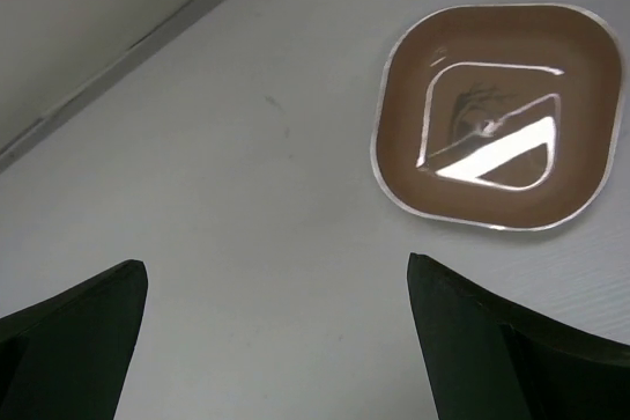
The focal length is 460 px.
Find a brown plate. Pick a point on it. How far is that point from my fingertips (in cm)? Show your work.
Where the fingertips would meet: at (276, 267), depth ≈ 14.9 cm
Brown plate: at (496, 130), depth ≈ 31.8 cm
Forward = object depth − fingertip depth = 31.8 − 14.9 = 16.9 cm
Right of the fingertips ≈ 14.8 cm
Down from the fingertips ≈ -7.4 cm
Distance = √(forward² + right² + down²) = √(16.9² + 14.8² + (-7.4)²) = 23.7 cm
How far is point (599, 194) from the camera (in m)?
0.289
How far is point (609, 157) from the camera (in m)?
0.283
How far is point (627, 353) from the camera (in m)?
0.068
